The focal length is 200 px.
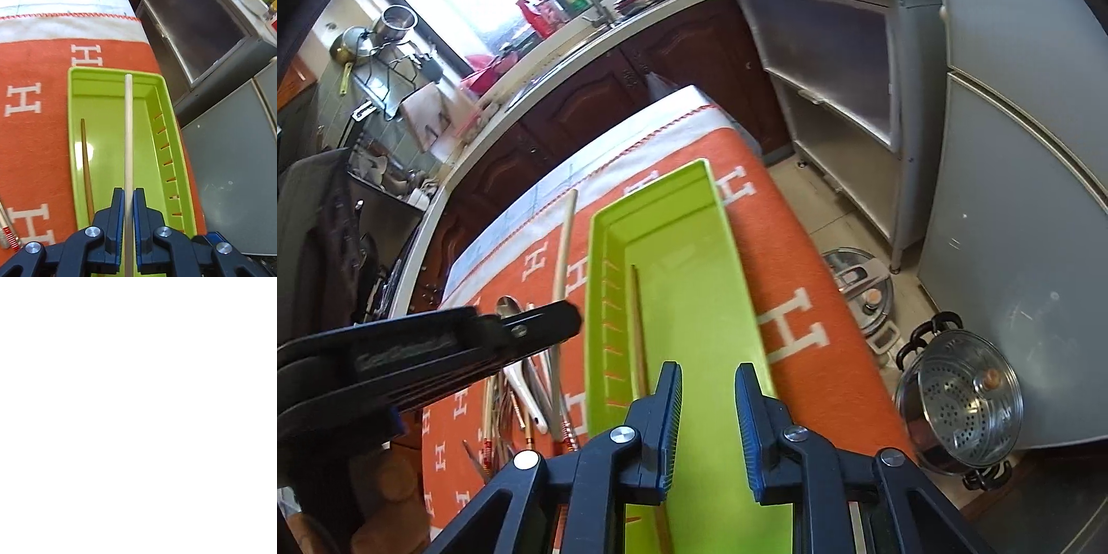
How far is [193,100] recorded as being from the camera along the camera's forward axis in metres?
0.73

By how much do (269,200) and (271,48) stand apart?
45.0 cm

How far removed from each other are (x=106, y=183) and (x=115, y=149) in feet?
0.14

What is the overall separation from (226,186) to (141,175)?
1.697 feet

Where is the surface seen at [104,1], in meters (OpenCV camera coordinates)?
(-0.069, -0.296, 0.342)

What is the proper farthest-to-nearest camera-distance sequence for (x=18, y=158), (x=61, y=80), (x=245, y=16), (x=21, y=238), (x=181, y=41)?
(x=181, y=41) → (x=245, y=16) → (x=61, y=80) → (x=18, y=158) → (x=21, y=238)

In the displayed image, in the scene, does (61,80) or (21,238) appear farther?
(61,80)

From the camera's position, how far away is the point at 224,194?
636 millimetres

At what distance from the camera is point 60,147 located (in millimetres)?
207

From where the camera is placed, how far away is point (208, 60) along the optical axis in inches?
23.54

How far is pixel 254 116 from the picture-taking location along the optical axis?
1.643 ft

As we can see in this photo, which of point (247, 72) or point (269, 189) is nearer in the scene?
point (269, 189)

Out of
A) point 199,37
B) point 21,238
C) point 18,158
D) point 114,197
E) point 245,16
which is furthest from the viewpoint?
point 199,37

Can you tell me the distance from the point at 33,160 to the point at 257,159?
569mm

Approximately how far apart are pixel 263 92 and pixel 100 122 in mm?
477

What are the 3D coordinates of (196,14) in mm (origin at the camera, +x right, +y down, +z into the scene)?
(218, -450, 581)

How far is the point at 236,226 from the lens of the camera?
23.04 inches

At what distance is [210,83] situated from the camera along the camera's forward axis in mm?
625

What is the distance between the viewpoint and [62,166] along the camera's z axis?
201 mm

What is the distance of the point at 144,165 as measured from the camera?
238 mm

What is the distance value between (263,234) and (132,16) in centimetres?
71.0

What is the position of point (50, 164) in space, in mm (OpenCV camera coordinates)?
(-96, 29, 196)
